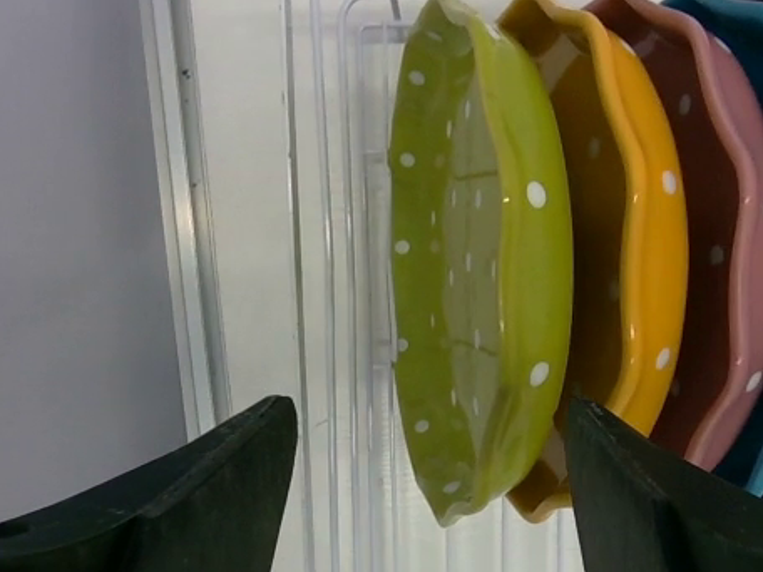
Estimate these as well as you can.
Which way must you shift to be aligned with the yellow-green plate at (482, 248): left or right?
Looks like right.
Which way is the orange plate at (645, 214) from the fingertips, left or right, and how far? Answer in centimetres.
5.4 cm right, roughly.
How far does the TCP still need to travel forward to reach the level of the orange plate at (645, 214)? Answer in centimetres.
About 4.5 cm.
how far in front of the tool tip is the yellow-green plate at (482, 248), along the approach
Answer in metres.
Approx. 0.053 m.
